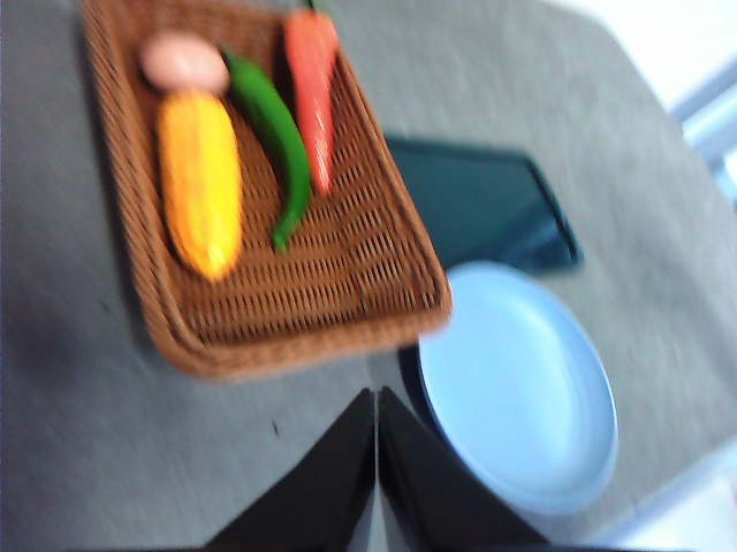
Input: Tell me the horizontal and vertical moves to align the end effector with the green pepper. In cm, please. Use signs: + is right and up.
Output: -7.7, 3.5
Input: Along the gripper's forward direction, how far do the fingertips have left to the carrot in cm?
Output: 33.0
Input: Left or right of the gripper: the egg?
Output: left
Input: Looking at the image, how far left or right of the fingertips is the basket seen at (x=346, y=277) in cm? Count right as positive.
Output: -2.5
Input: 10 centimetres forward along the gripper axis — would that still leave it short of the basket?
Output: Yes.
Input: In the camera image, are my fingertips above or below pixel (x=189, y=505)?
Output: Above.
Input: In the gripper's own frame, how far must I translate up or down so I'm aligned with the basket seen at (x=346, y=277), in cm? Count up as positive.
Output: -6.8
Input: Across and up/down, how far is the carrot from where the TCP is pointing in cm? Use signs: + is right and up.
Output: -5.1, 7.0
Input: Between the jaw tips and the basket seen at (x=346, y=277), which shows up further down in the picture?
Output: The jaw tips.
